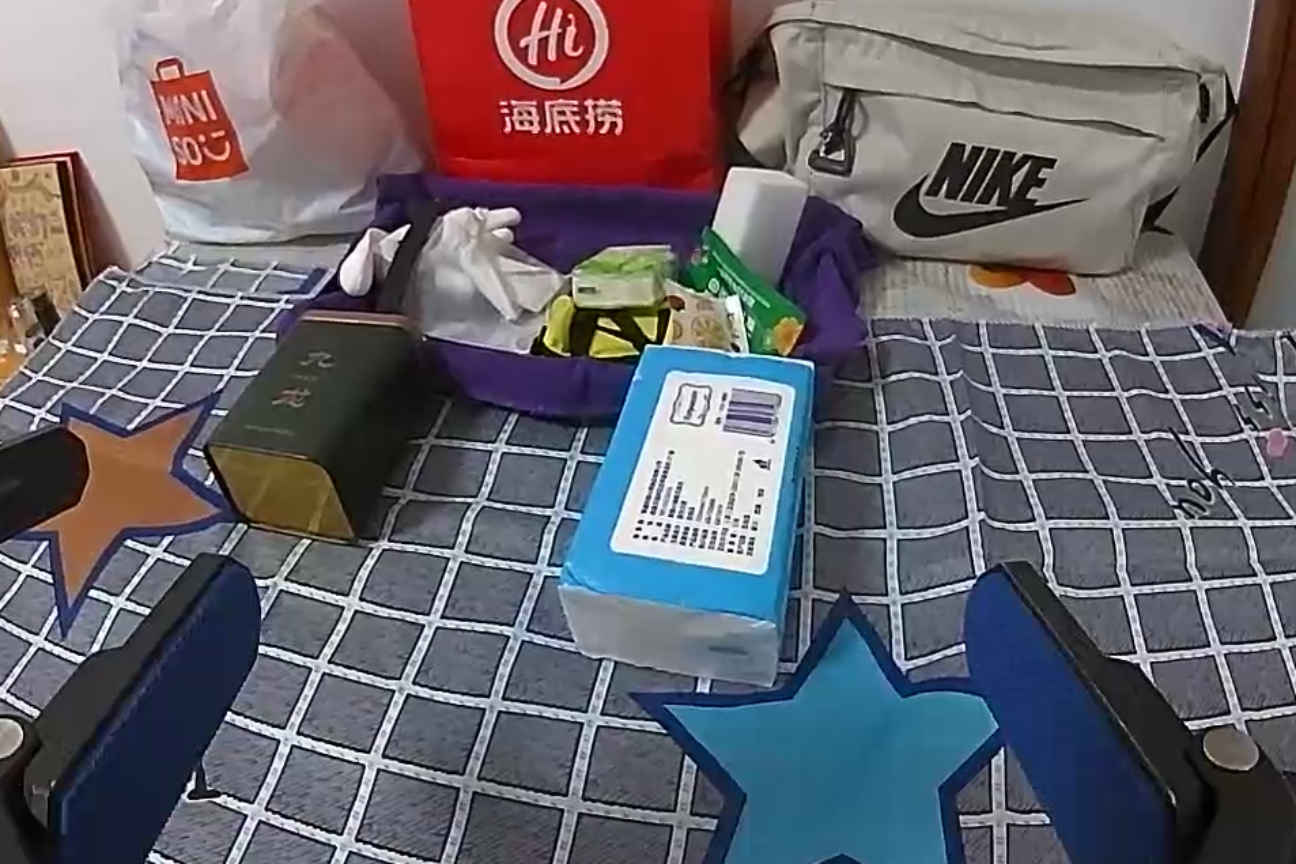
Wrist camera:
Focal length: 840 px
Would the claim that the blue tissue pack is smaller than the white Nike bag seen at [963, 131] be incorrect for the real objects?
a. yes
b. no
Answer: b
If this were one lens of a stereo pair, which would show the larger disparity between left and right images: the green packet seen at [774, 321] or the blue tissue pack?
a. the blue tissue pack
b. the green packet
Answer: a
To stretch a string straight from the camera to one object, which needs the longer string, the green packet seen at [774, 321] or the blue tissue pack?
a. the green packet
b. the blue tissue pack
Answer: a
